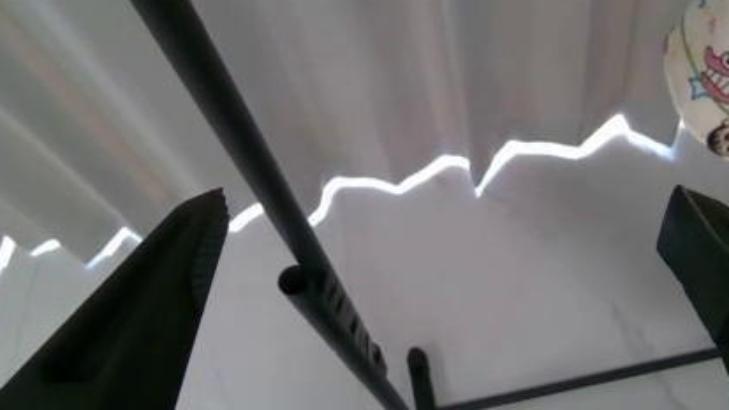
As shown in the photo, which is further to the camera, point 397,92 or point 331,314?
point 397,92

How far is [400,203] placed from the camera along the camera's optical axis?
1304 mm

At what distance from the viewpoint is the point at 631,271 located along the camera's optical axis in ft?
3.66

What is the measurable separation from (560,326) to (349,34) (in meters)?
0.68

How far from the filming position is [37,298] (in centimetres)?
136.2

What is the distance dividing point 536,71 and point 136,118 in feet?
2.55

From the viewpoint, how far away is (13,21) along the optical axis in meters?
0.91

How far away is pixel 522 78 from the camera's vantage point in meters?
1.14

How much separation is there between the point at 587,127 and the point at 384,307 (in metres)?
0.60

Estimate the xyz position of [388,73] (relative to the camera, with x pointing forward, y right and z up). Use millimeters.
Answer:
(1081, 48, 248)

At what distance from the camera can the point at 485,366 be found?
1078 mm

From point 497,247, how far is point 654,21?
21.14 inches

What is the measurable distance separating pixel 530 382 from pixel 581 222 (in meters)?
0.37

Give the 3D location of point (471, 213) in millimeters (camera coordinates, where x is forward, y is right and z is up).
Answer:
(1254, 239, -21)

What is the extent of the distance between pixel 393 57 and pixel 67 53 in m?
0.55

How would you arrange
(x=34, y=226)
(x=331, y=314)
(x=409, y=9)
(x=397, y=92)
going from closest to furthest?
(x=331, y=314) < (x=409, y=9) < (x=397, y=92) < (x=34, y=226)

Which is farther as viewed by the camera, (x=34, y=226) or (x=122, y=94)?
(x=34, y=226)

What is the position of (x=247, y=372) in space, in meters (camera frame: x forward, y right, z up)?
(1.169, -0.237, -0.344)

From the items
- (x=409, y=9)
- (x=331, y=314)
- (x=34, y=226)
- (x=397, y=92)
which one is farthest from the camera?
(x=34, y=226)

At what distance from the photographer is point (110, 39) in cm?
94.7

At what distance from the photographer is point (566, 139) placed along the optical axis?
4.154 ft

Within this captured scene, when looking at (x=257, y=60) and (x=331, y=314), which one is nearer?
(x=331, y=314)

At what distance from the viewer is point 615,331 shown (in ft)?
3.48
